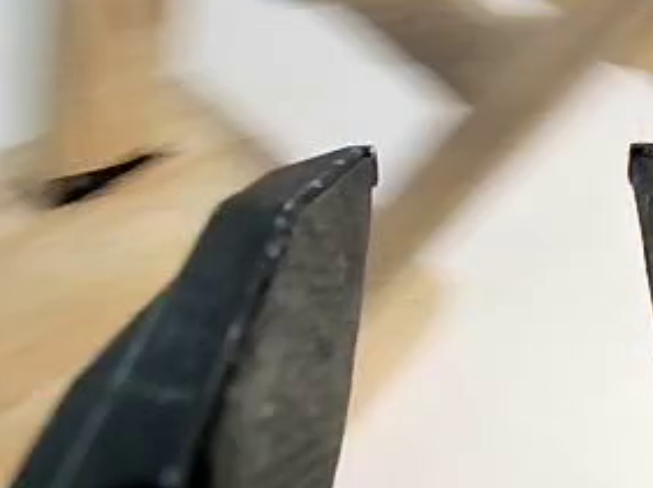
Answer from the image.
Q: Of point column 279, row 336 and point column 364, row 223, is the latter farther from the camera? Write 1 for yes and 0 for no.
A: 1
Q: Under 4 centimetres from the camera, point column 248, row 315? Write 1 for yes and 0 for no.
A: 0
Q: is point column 47, row 442 closer than 4 centimetres to the camera
Write 1 for yes and 0 for no.
A: 0
